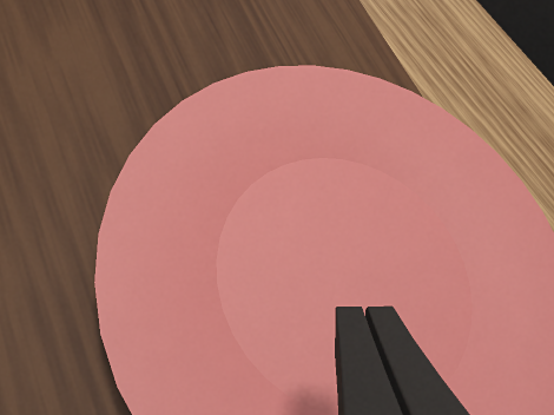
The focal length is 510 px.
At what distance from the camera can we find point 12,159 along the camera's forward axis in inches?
7.00

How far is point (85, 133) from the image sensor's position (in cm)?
19.0

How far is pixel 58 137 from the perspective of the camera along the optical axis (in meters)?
0.186

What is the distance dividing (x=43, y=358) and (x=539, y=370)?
164mm

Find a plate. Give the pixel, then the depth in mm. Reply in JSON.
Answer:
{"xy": [308, 237], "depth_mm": 189}

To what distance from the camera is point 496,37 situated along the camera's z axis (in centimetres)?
28.5

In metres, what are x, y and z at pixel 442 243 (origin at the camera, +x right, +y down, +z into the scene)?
(0.066, 0.014, 0.204)

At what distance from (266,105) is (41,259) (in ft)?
0.323

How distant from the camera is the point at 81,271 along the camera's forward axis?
167mm

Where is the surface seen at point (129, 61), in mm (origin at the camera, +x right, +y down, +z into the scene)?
(-61, -60, 210)

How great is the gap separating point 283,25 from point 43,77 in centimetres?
11.1

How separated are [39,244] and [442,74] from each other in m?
0.202

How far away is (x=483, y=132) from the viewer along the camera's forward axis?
247mm

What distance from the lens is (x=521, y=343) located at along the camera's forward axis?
0.184 metres

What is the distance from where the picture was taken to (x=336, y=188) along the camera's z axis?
8.00 inches
